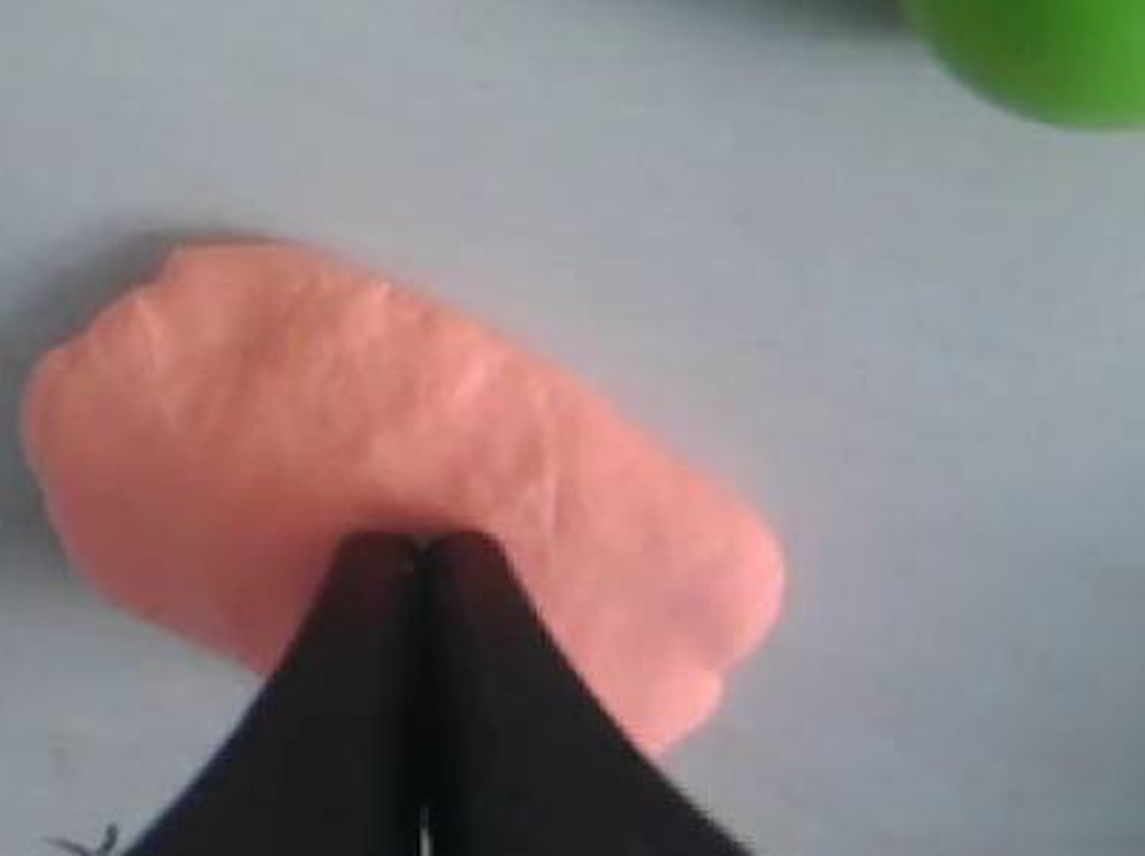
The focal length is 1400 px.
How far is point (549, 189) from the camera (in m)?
0.12
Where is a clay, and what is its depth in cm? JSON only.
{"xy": [272, 403], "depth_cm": 12.0}
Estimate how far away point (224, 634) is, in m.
0.13
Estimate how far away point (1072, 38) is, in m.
0.09
